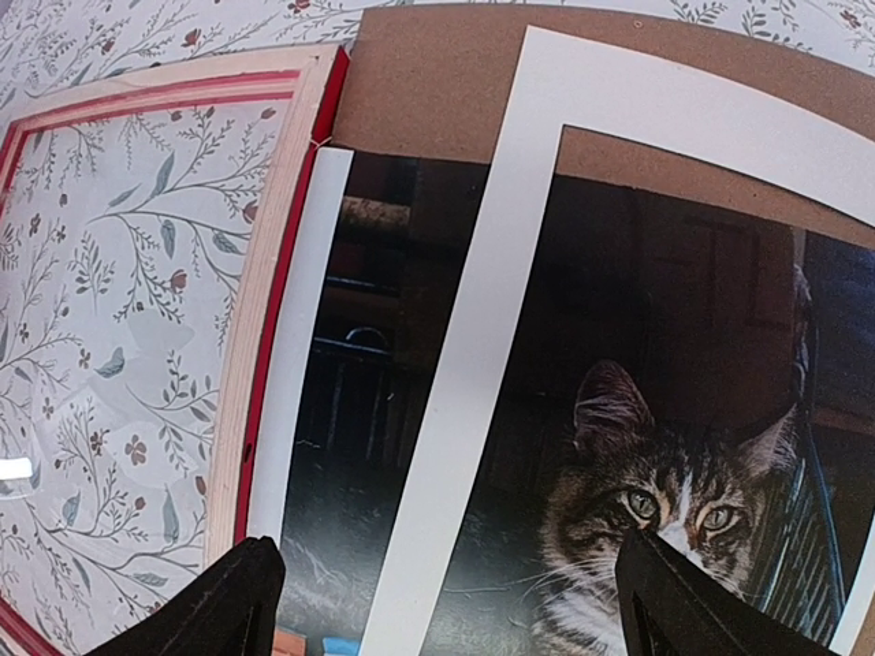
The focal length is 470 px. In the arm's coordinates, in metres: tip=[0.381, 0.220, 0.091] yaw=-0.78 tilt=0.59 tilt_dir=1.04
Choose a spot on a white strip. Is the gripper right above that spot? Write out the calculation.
White strip: pixel (302, 294)
Where the gripper would land: (479, 488)
Error right in the image ≈ -0.070 m
Error up in the image ≈ 0.078 m
Image right, in the arm's axes = (cos(yaw), sin(yaw)) = (cos(-0.78), sin(-0.78)) = (0.711, -0.703)
Image up, in the arm's axes = (-sin(yaw), cos(yaw)) = (0.703, 0.711)
Move = error right × image right + error up × image up = -0.070 × (0.711, -0.703) + 0.078 × (0.703, 0.711) = (0.005, 0.105) m
Goal = tip + move = (0.381, 0.220) + (0.005, 0.105) = (0.386, 0.325) m
Distance to move = √(0.005² + 0.105²) = 0.105 m
Lined up (within 0.02 m)? 0.105 ≥ 0.02, so no
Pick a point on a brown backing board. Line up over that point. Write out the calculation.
Brown backing board: pixel (427, 89)
Where the gripper would land: (479, 488)
Error right in the image ≈ -0.017 m
Error up in the image ≈ 0.171 m
Image right, in the arm's axes = (cos(yaw), sin(yaw)) = (cos(-0.78), sin(-0.78)) = (0.711, -0.703)
Image up, in the arm's axes = (-sin(yaw), cos(yaw)) = (0.703, 0.711)
Move = error right × image right + error up × image up = -0.017 × (0.711, -0.703) + 0.171 × (0.703, 0.711) = (0.108, 0.134) m
Goal = tip + move = (0.381, 0.220) + (0.108, 0.134) = (0.489, 0.354) m
Distance to move = √(0.108² + 0.134²) = 0.172 m
Lined up before the move (within 0.02 m)? 0.172 ≥ 0.02, so no
